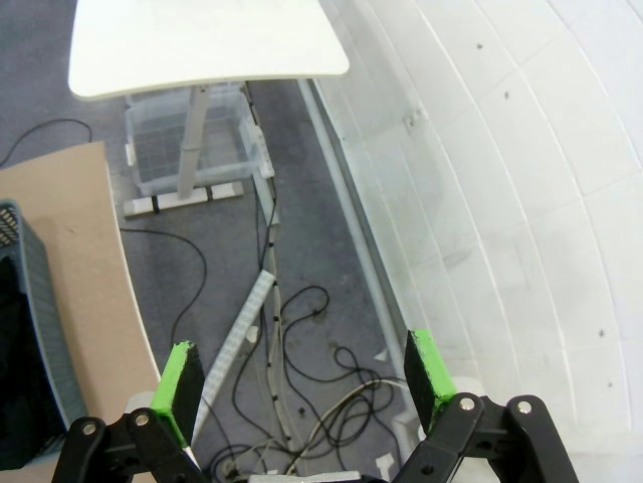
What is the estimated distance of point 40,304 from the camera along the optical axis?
0.337 metres

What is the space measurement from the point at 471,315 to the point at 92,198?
3.942ft

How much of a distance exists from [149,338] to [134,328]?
34.77 inches

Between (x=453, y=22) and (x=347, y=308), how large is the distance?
119.2 cm

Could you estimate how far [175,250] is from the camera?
1340mm

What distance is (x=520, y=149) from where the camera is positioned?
2.954ft

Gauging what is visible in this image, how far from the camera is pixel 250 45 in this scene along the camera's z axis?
2.155ft

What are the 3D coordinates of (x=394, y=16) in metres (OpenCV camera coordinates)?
(0.275, -0.887, 1.160)

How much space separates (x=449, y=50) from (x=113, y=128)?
137.3 cm

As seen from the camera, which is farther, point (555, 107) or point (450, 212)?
point (450, 212)

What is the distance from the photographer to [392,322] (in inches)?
62.82

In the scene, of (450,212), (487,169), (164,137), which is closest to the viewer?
(487,169)

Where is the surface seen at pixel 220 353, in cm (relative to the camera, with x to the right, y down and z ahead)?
(-37.5, 37.9, 128.4)

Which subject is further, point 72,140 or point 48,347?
point 72,140

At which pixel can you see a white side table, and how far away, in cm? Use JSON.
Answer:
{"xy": [202, 45], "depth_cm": 61.5}

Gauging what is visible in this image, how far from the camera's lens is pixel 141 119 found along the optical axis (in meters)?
1.340

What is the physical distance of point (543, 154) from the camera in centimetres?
84.0

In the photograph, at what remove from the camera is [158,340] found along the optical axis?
1.232 metres
